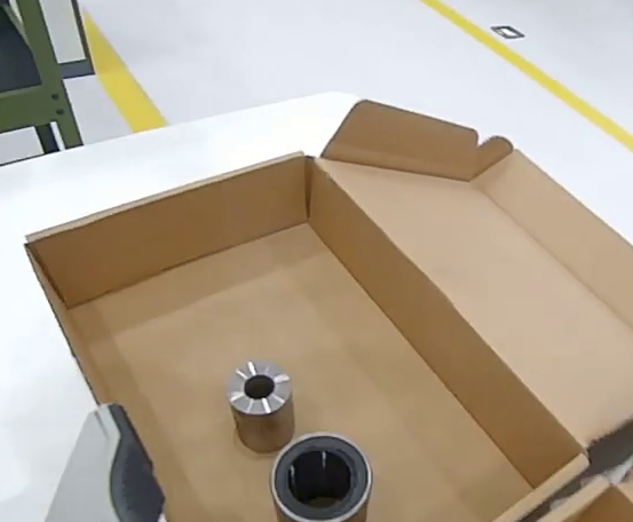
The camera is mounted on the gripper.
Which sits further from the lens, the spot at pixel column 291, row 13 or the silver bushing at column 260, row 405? spot at pixel column 291, row 13
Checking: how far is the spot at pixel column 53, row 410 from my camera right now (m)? 0.384
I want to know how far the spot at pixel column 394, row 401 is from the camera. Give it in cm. 37.5
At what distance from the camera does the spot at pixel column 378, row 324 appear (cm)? 42.5
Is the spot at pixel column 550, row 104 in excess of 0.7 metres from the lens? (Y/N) Y
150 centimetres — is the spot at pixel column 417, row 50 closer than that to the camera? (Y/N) N
